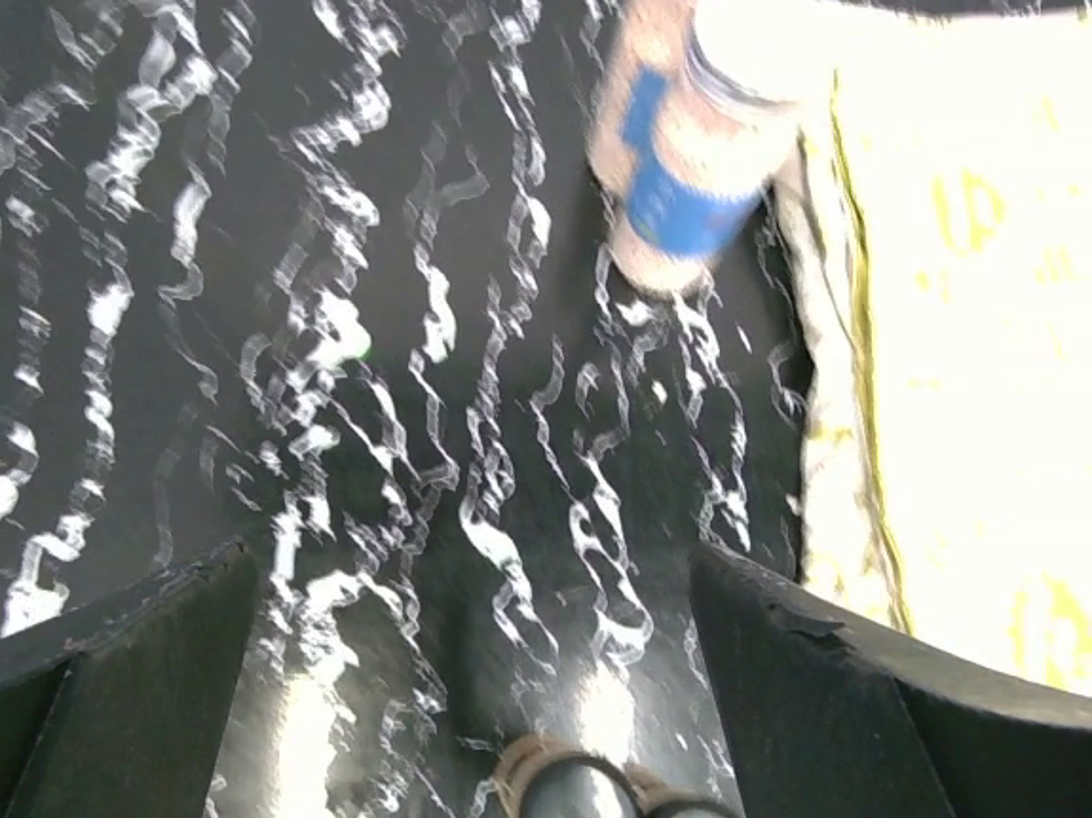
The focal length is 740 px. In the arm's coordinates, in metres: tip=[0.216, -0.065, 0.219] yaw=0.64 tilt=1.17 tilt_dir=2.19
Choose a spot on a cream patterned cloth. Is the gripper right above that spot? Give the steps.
Cream patterned cloth: at (933, 198)
Spot straight below the gripper: (462, 636)
Error right in the image ≈ 0.256 m
Error up in the image ≈ 0.236 m
Image right, in the arm's axes = (cos(yaw), sin(yaw)) = (cos(0.64), sin(0.64)) = (0.802, 0.597)
Image up, in the arm's axes = (-sin(yaw), cos(yaw)) = (-0.597, 0.802)
Move = error right * image right + error up * image up = 0.256 * (0.802, 0.597) + 0.236 * (-0.597, 0.802) = (0.064, 0.342) m
New position = tip + move = (0.216, -0.065) + (0.064, 0.342) = (0.280, 0.277) m
Length of the move = sqrt(0.064^2 + 0.342^2) = 0.348 m
Lined up (within 0.02 m)? 0.348 >= 0.02, so no
